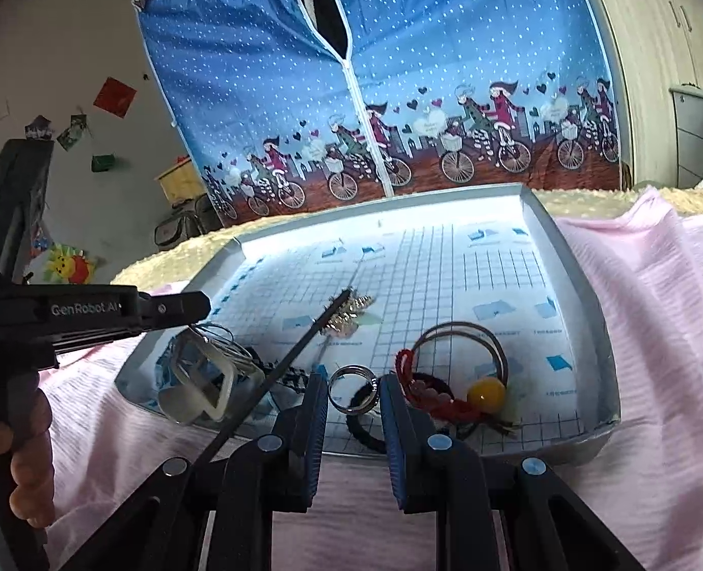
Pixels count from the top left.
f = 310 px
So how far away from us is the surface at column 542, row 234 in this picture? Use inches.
About 8.3 in.
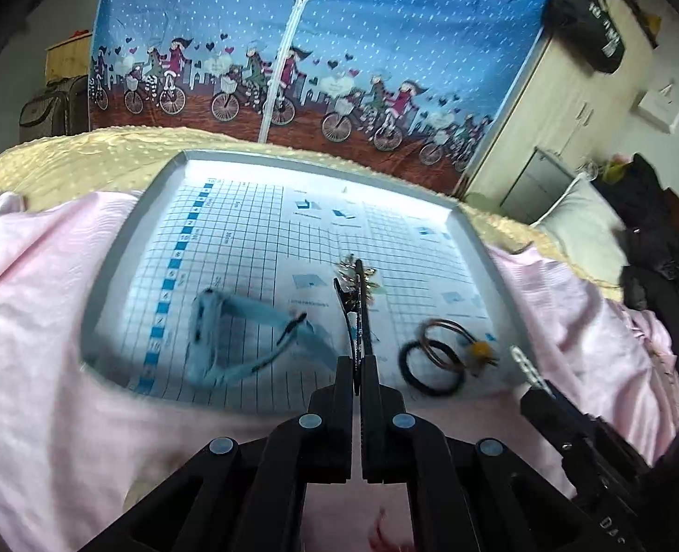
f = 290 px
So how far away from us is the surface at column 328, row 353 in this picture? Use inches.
About 7.3 in.
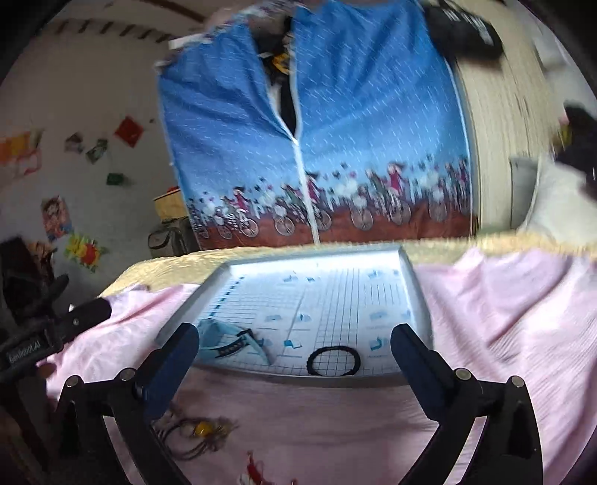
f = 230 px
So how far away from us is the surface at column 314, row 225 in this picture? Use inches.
About 41.4 in.
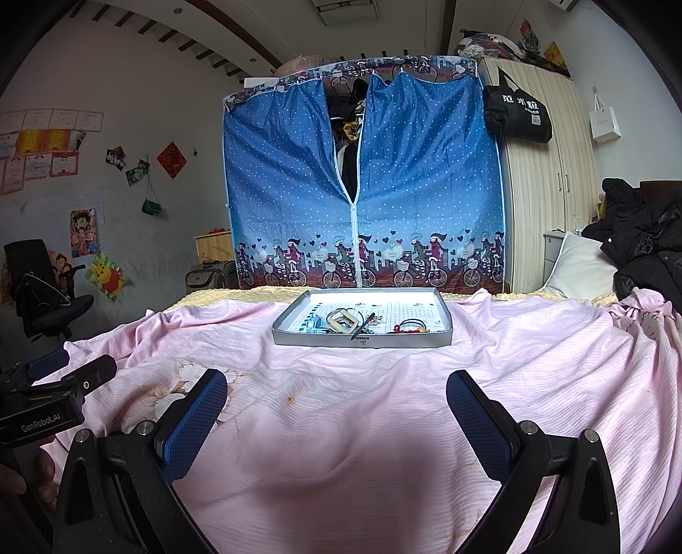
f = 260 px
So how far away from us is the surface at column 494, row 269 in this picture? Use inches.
About 46.4 in.
